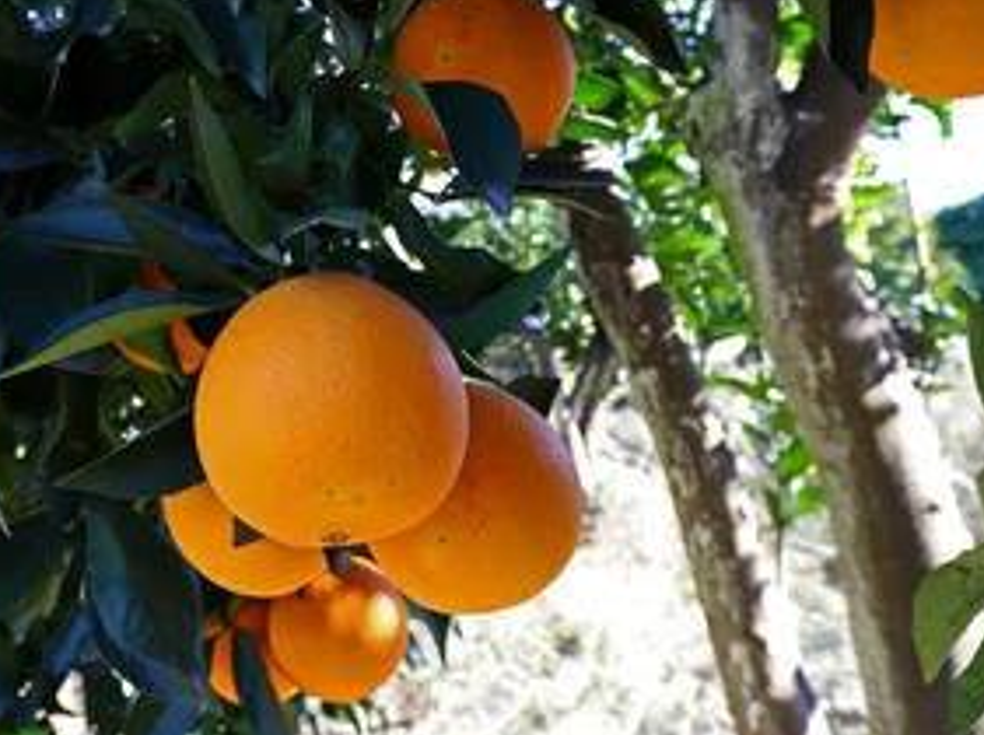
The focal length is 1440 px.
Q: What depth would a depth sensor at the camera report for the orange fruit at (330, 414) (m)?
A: Around 0.410 metres.
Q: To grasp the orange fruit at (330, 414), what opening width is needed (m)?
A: Around 0.081 metres.
